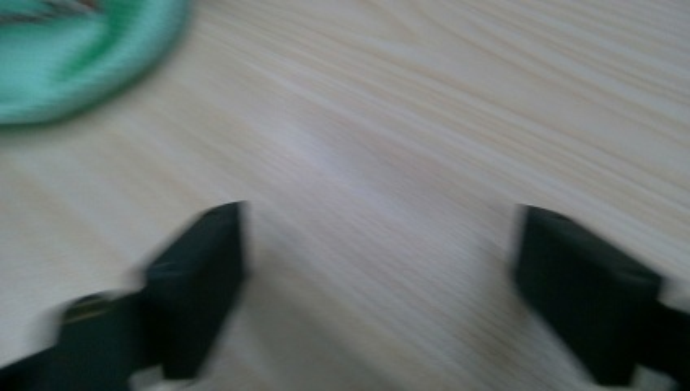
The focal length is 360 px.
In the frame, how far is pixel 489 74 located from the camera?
0.139 m

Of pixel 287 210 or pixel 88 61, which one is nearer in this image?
pixel 287 210

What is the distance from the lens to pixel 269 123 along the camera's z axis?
12.9 centimetres

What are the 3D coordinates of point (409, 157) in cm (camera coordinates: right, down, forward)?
(2.2, -1.3, 12.2)

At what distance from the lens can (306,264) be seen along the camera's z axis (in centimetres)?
10.5

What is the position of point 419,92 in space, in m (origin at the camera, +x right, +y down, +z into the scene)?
(0.029, -0.039, 0.135)

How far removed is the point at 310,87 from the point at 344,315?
0.279 feet

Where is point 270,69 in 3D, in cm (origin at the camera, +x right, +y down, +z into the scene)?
(-2.9, -5.0, 14.1)

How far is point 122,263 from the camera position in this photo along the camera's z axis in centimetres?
10.6

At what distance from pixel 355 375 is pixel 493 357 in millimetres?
37

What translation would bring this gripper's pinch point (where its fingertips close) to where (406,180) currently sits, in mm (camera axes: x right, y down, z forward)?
(12, -12, 6)

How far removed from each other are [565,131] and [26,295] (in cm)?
18.1

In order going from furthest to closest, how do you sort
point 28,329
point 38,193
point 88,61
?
point 88,61, point 38,193, point 28,329

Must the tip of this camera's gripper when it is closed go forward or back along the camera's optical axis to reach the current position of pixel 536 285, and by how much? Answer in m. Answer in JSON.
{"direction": "back", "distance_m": 0.035}

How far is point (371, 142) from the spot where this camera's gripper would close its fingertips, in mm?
28

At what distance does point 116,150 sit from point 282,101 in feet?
0.200

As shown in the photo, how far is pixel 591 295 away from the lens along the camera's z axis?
0.207 ft

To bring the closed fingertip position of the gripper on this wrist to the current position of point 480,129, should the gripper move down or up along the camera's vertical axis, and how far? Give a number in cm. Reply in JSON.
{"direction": "up", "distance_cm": 3.0}

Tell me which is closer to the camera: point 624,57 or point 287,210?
point 287,210

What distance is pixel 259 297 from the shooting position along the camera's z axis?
101 mm

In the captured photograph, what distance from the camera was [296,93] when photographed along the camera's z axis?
13.5cm

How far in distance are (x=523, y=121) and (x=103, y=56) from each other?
0.538ft

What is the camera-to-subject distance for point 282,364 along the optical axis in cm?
9.3

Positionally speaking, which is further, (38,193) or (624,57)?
(624,57)

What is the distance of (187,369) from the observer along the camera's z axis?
0.060 metres

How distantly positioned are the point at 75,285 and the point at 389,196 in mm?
98

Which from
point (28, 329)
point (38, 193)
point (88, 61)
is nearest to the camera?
point (28, 329)
